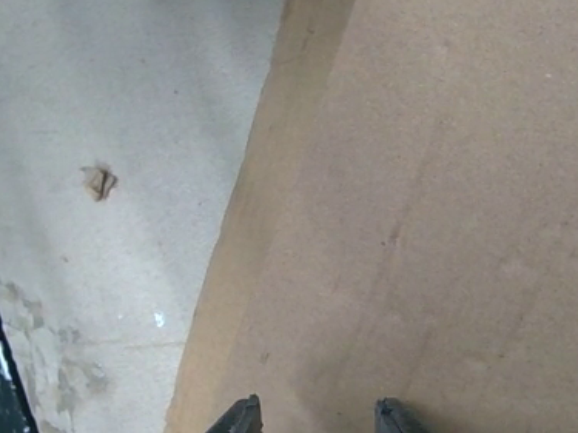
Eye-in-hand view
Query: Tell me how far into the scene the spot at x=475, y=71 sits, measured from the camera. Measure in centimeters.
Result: 13.1 cm
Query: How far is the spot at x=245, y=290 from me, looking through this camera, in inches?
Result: 9.0 in
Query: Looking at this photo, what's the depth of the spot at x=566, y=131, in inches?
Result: 4.8 in
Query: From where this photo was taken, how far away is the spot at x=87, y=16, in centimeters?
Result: 26.7 cm
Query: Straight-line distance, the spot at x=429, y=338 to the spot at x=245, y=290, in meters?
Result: 0.100 m
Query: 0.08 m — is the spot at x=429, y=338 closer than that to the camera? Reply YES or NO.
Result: NO
